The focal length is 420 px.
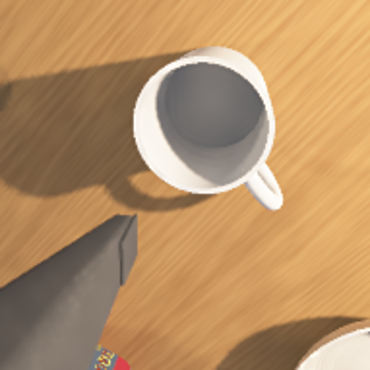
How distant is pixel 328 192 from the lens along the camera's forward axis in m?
0.310

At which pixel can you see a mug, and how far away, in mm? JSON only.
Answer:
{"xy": [208, 124], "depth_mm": 299}

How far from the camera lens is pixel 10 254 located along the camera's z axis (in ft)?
1.209

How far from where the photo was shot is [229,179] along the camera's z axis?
9.42 inches

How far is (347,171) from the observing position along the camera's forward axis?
0.990 ft

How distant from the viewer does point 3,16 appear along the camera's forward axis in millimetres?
295

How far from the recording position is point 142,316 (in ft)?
1.230
